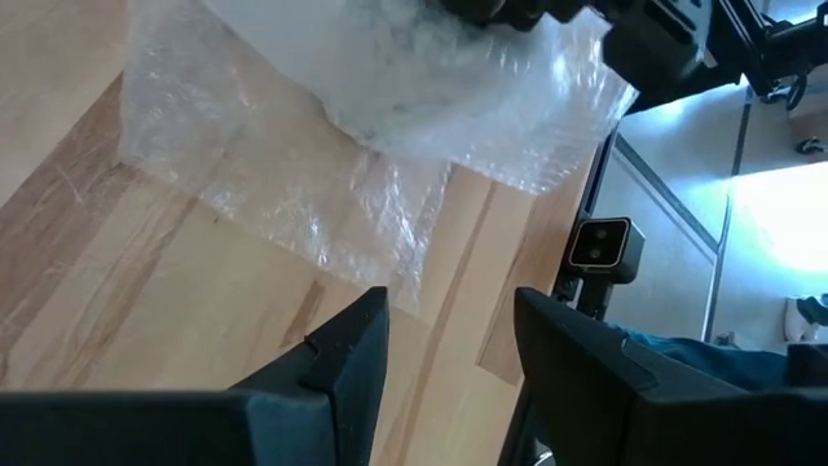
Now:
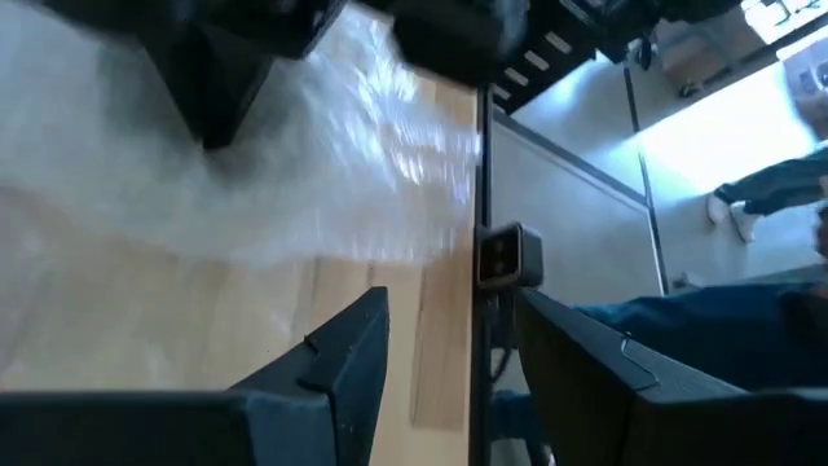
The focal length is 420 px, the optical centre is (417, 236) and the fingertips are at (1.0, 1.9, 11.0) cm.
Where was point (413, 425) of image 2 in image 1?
[478, 365]
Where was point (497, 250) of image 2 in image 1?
[597, 237]
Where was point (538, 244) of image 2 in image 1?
[641, 243]
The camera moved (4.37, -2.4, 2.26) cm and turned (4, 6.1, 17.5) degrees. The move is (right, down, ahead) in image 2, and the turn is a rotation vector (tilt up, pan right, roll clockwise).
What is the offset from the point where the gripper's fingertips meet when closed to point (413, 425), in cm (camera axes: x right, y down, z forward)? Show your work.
Same point in image 1: (478, 365)
Lens distortion: small
With the camera's turn undone = (478, 365) rotated by (-4, -6.1, -17.5) degrees = (475, 377)
Parallax in x = 475 - 413 = 62 px
Pixels from centre = 475 - 417 = 58 px
Depth = (focal length * move right - pixels from centre * move ahead) / parallax = (420 * 4.37 - 58 * 2.26) / 62 = (1835.4 - 131.08) / 62 = 1704.32 / 62 = 27.5 cm
Right of the camera = (x - centre x) * depth / focal length = (413 - 417) * 27.5 / 420 = -0.3 cm
Down from the camera = (y - centre y) * depth / focal length = (425 - 236) * 27.5 / 420 = 12.4 cm
From the fingertips = (right, down, depth) - fingertips = (-0.3, 12.4, 27.5) - (1.0, 1.9, 11.0) = (-1.3, 10.5, 16.5) cm
Is that point where the fingertips would close? no
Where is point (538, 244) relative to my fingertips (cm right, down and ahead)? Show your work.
Same point in image 1: (641, 243)
Lens distortion: small
With the camera's turn undone = (641, 243) rotated by (-4, -6.1, -17.5) degrees = (583, 213)
Parallax in x = 583 - 538 = 45 px
Pixels from centre = 583 - 417 = 166 px
Depth = (focal length * move right - pixels from centre * move ahead) / parallax = (420 * 4.37 - 166 * 2.26) / 45 = (1835.4 - 375.16) / 45 = 1460.24 / 45 = 32.4 cm
Right of the camera = (x - centre x) * depth / focal length = (538 - 417) * 32.4 / 420 = 9.3 cm
Down from the camera = (y - centre y) * depth / focal length = (244 - 236) * 32.4 / 420 = 0.6 cm
From the fingertips = (right, down, depth) - fingertips = (9.3, 0.6, 32.4) - (1.0, 1.9, 11.0) = (8.3, -1.3, 21.4) cm
Is that point where the fingertips would close? no
